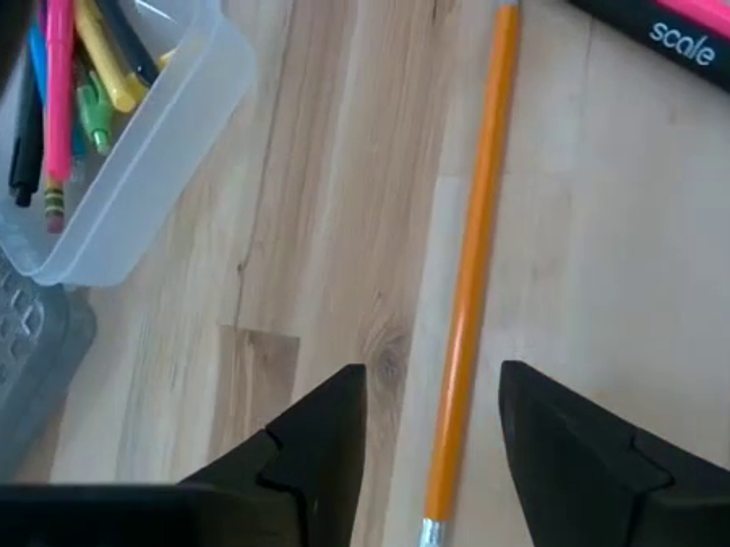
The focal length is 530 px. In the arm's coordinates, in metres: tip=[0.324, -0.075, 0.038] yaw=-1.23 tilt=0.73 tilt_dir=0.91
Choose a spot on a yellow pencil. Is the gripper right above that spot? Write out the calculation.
Yellow pencil: pixel (469, 297)
Where the gripper would land: (498, 400)
Gap right in the image ≈ -0.006 m
Gap up in the image ≈ 0.031 m
Image right, in the arm's axes = (cos(yaw), sin(yaw)) = (cos(-1.23), sin(-1.23)) = (0.334, -0.942)
Image up, in the arm's axes = (-sin(yaw), cos(yaw)) = (0.942, 0.334)
Move = gap right × image right + gap up × image up = -0.006 × (0.334, -0.942) + 0.031 × (0.942, 0.334) = (0.027, 0.016) m
New position = tip + move = (0.324, -0.075) + (0.027, 0.016) = (0.351, -0.059) m
Length of the move = √(0.027² + 0.016²) = 0.031 m
Lined up (within 0.02 m)? 0.031 ≥ 0.02, so no
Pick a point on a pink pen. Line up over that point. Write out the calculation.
Pink pen: pixel (62, 47)
Where the gripper would land: (498, 400)
Gap right in the image ≈ -0.193 m
Gap up in the image ≈ 0.169 m
Image right, in the arm's axes = (cos(yaw), sin(yaw)) = (cos(-1.23), sin(-1.23)) = (0.334, -0.942)
Image up, in the arm's axes = (-sin(yaw), cos(yaw)) = (0.942, 0.334)
Move = gap right × image right + gap up × image up = -0.193 × (0.334, -0.942) + 0.169 × (0.942, 0.334) = (0.095, 0.238) m
New position = tip + move = (0.324, -0.075) + (0.095, 0.238) = (0.419, 0.163) m
Length of the move = √(0.095² + 0.238²) = 0.256 m
Lined up already (within 0.02 m)? 0.256 ≥ 0.02, so no
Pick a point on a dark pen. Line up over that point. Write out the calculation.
Dark pen: pixel (25, 167)
Where the gripper would land: (498, 400)
Gap right in the image ≈ -0.213 m
Gap up in the image ≈ 0.113 m
Image right, in the arm's axes = (cos(yaw), sin(yaw)) = (cos(-1.23), sin(-1.23)) = (0.334, -0.942)
Image up, in the arm's axes = (-sin(yaw), cos(yaw)) = (0.942, 0.334)
Move = gap right × image right + gap up × image up = -0.213 × (0.334, -0.942) + 0.113 × (0.942, 0.334) = (0.035, 0.238) m
New position = tip + move = (0.324, -0.075) + (0.035, 0.238) = (0.359, 0.163) m
Length of the move = √(0.035² + 0.238²) = 0.241 m
Lined up already (within 0.02 m)? 0.241 ≥ 0.02, so no
